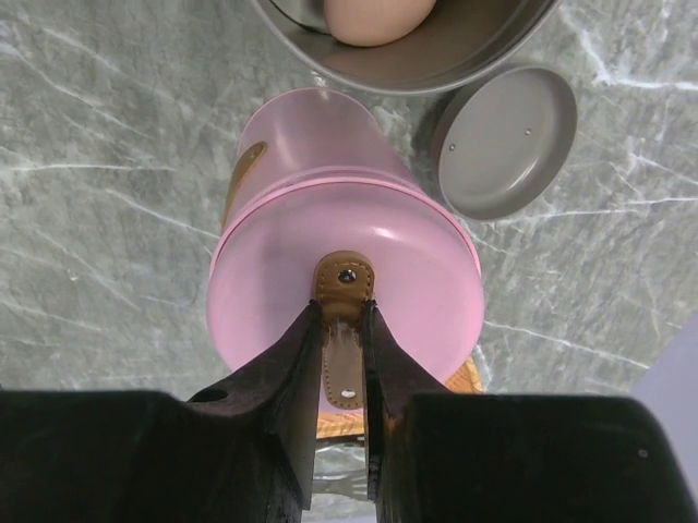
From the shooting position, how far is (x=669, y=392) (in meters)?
0.516

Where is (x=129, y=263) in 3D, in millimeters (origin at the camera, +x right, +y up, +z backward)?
(-174, -3, -327)

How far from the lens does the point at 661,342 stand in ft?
1.678

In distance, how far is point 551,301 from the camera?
1.424ft

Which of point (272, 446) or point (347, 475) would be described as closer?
point (272, 446)

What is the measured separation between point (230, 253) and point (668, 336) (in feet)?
1.826

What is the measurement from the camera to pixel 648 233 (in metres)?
0.405

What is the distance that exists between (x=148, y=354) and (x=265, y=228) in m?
0.304

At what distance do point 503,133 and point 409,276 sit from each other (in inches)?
8.34

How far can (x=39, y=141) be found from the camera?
0.267m

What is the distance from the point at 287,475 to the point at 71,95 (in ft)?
0.911

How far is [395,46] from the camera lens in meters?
0.204

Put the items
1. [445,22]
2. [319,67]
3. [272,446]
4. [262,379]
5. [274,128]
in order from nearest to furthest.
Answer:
[272,446], [262,379], [319,67], [445,22], [274,128]

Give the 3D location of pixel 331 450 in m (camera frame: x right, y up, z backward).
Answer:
(-0.031, -0.232, -0.517)

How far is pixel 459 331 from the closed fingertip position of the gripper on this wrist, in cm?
4.6

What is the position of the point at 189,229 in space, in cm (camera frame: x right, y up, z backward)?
(-12.5, 2.2, -31.9)

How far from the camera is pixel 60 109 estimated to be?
25.9cm

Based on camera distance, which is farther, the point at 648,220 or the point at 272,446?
the point at 648,220

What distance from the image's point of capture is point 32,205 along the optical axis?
28.8cm

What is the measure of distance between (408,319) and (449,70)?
89 millimetres

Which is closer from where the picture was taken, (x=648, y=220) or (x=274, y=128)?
(x=274, y=128)

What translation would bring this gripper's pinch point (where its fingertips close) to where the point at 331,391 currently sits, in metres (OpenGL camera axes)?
(-0.004, -0.031, -0.011)

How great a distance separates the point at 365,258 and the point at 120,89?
0.215 metres

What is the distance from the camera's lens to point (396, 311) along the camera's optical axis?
0.154 metres

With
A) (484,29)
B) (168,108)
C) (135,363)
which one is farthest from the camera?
(135,363)

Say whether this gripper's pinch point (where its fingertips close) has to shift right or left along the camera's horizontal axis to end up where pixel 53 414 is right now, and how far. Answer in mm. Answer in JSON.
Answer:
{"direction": "left", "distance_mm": 18}

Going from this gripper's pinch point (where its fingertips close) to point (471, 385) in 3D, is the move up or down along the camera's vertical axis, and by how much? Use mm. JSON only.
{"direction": "down", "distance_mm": 101}
